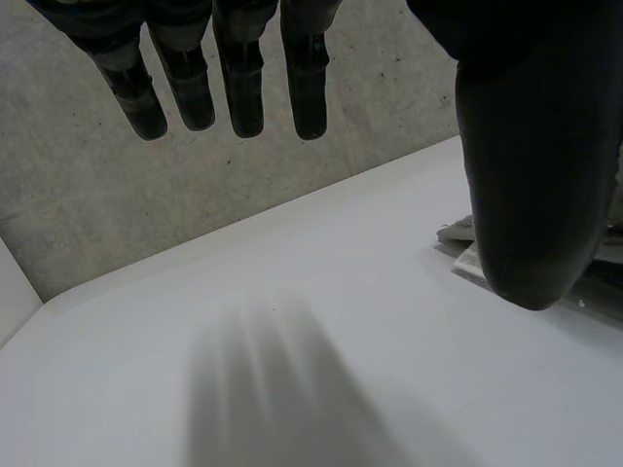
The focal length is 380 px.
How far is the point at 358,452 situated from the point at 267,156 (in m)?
0.560

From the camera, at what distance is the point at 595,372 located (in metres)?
0.157

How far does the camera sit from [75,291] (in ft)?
1.917

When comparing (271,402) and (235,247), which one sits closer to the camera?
(271,402)

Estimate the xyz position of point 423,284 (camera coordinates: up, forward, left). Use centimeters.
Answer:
(-3.3, 26.6, -7.8)

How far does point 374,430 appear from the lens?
0.163 m

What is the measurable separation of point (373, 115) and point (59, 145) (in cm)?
51.2

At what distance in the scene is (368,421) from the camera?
0.168 meters

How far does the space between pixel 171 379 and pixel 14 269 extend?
18.51 inches

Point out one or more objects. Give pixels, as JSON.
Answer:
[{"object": "towel", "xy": [466, 261]}]

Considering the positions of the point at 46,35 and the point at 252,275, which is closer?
the point at 252,275

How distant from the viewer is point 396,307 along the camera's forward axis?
0.816 ft

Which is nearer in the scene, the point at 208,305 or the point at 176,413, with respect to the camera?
the point at 176,413

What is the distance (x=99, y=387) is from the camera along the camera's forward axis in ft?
0.904

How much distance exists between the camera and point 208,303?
35.6 centimetres

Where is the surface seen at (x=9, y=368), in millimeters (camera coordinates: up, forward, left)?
(-131, 378, 302)

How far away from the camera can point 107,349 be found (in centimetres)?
33.2

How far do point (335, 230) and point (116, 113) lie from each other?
0.397 meters
